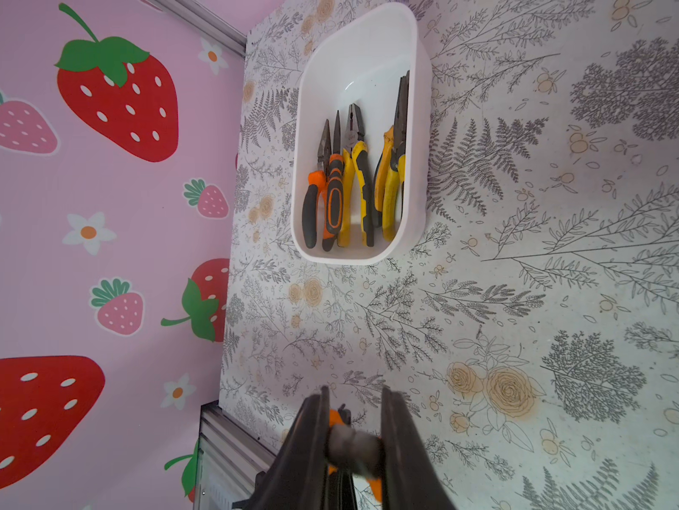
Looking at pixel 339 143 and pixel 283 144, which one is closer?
pixel 339 143

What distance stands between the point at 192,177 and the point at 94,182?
0.153 metres

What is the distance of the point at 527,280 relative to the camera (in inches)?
9.56

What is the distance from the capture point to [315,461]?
2.51 inches

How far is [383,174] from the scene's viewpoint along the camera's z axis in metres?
0.327

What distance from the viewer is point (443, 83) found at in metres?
0.304

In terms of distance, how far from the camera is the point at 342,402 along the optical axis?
0.374m

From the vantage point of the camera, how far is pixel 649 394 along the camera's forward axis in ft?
0.626

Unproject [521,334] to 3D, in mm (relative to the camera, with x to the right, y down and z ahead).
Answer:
(159, 64, 243)

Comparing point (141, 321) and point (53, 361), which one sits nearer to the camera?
point (53, 361)

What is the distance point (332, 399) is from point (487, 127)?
0.351 meters

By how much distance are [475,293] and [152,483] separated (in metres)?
0.669

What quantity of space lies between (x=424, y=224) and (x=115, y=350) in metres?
0.551

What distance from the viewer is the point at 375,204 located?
1.091ft

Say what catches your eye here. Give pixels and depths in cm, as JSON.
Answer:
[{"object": "white storage box", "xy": [361, 26], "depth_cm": 30.7}]

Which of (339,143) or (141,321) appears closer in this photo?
(339,143)

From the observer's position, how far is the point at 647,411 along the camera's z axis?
0.627 ft

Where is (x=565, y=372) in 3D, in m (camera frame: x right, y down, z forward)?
(0.181, 0.088, 0.222)
